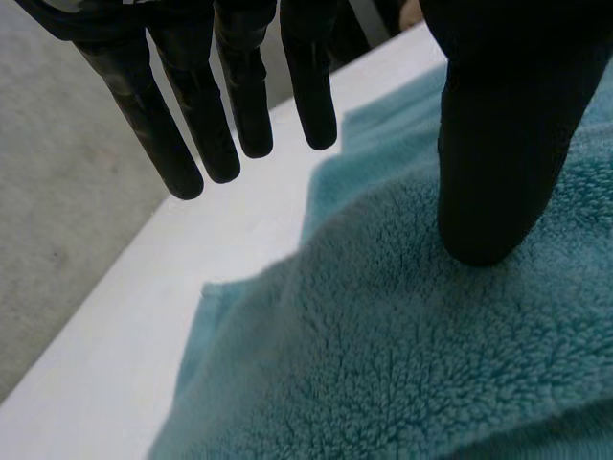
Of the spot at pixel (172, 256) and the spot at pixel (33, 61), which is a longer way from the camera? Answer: spot at pixel (33, 61)
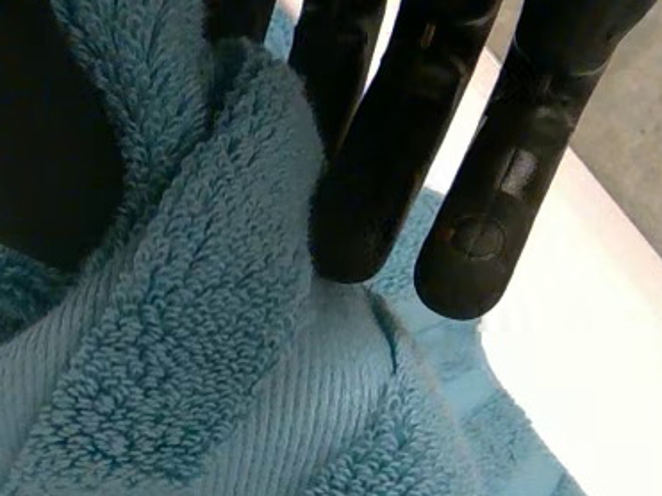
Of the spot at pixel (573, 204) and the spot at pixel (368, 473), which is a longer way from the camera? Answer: spot at pixel (573, 204)
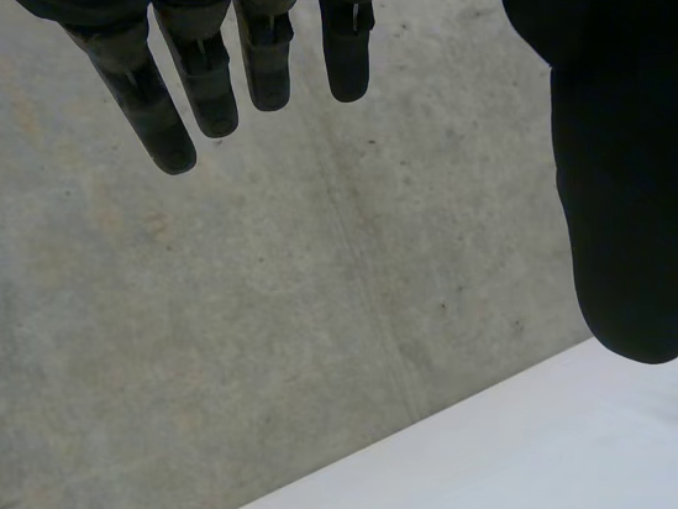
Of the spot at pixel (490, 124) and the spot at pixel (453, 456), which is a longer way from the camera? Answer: spot at pixel (490, 124)
